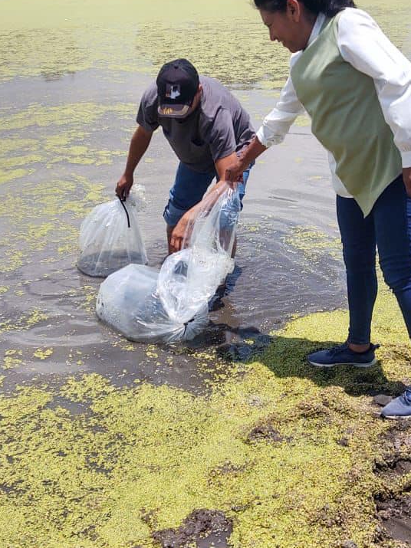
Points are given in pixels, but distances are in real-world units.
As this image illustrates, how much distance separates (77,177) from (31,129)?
6.43ft

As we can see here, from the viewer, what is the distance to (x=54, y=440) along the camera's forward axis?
274 cm

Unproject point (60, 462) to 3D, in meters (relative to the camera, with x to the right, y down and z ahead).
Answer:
(-0.51, 0.67, 2.61)

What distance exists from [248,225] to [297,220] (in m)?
0.34

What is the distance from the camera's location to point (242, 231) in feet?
15.8

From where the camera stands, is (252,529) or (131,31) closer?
(252,529)

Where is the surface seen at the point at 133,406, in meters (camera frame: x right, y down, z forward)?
(-0.29, 0.53, 2.95)

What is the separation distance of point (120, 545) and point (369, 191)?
4.74 ft

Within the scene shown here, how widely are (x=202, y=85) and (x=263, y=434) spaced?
1717 millimetres

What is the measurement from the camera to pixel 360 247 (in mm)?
2932

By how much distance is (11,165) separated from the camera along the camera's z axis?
21.0ft

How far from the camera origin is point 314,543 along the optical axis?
2.12 meters

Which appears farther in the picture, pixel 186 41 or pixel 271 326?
pixel 186 41

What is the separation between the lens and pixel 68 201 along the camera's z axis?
545 centimetres

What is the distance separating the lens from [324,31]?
2.55m

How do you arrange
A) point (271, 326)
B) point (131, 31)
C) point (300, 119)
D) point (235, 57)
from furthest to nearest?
point (131, 31) → point (235, 57) → point (300, 119) → point (271, 326)

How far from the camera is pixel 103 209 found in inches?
163

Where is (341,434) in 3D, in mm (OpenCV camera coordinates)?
(486, 574, 2647)

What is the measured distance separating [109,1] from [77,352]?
26.0m

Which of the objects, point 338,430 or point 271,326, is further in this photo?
point 271,326

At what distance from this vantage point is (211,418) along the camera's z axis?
284cm

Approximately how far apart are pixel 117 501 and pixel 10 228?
2.98 m

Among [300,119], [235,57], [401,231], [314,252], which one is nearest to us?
[401,231]
